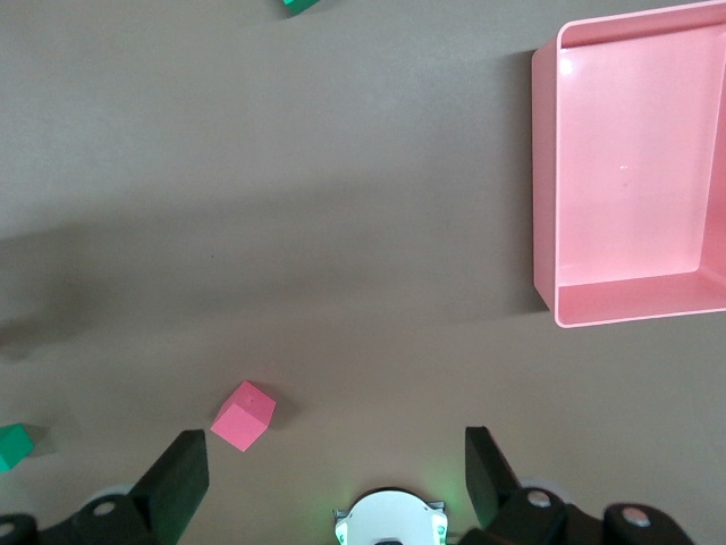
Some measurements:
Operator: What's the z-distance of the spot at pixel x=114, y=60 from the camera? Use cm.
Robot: 52.2
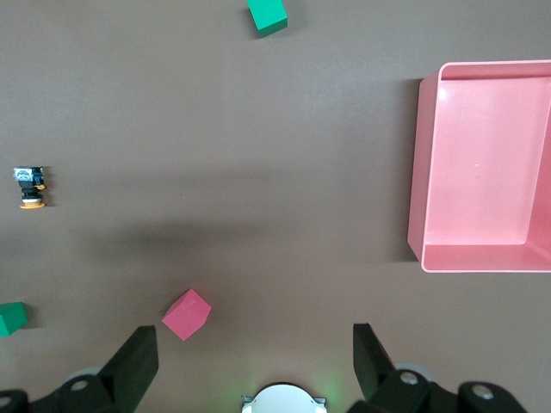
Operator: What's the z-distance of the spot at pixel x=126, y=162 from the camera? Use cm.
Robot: 62.6
